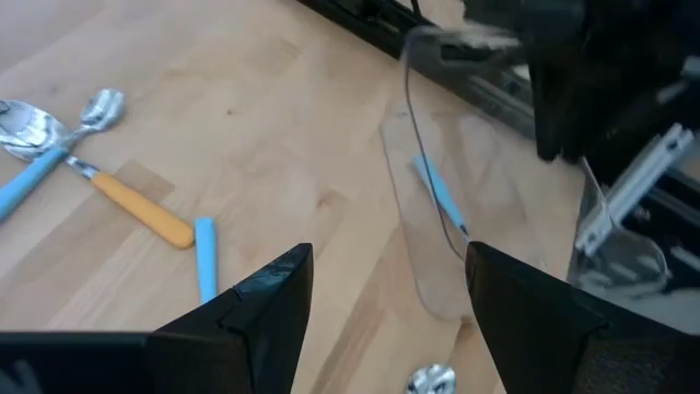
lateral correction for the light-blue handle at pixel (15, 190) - left
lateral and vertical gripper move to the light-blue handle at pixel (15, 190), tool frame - 27 centimetres to the left, 3 centimetres down
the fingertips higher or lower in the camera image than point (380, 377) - higher
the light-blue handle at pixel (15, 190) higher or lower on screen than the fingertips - higher
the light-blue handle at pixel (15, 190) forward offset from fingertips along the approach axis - 16 centimetres
